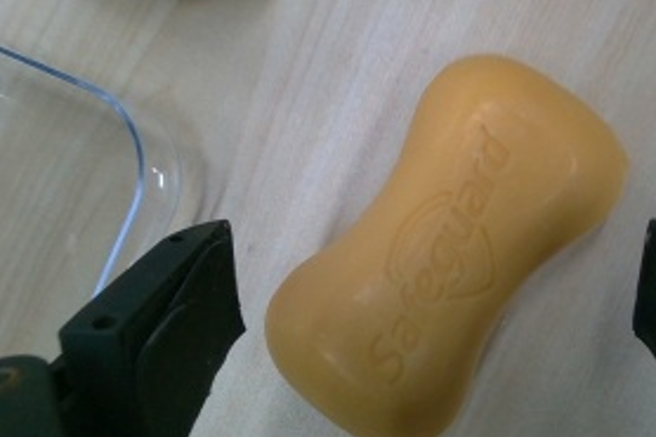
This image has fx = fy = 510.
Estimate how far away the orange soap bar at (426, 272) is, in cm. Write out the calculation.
Physical size ~ 8.9 cm
Edges: (322, 412), (562, 91)
Apparent size = sqrt((562 - 322)**2 + (412 - 91)**2) = 401 px
Depth = focal length * physical size / apparent size = 510 * 8.9 / 401 = 11.3 cm
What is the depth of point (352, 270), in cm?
11.2
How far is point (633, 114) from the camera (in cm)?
13.5
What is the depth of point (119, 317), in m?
0.065
